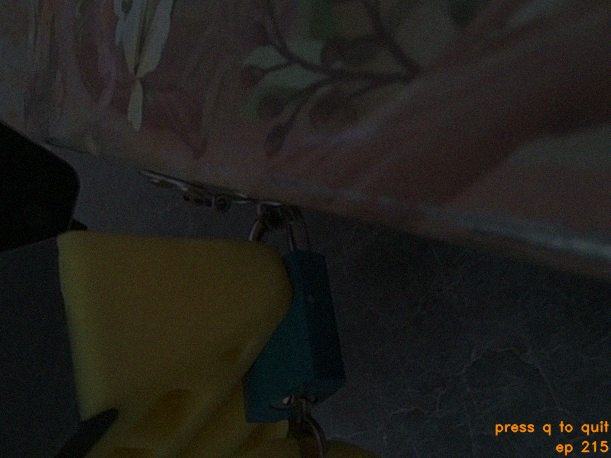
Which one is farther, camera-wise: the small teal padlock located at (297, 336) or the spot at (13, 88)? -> The farther one is the spot at (13, 88).
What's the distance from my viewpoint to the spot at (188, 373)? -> Estimated at 8.6 cm.
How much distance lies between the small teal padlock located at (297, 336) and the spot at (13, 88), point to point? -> Looks like 70.2 cm.
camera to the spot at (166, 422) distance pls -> Depth: 9.3 cm.
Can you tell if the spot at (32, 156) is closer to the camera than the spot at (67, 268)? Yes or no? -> no
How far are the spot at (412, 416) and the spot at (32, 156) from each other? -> 13.4 cm
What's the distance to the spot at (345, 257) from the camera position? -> That's 18.0 cm.
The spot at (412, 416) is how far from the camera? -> Estimated at 15.2 cm.
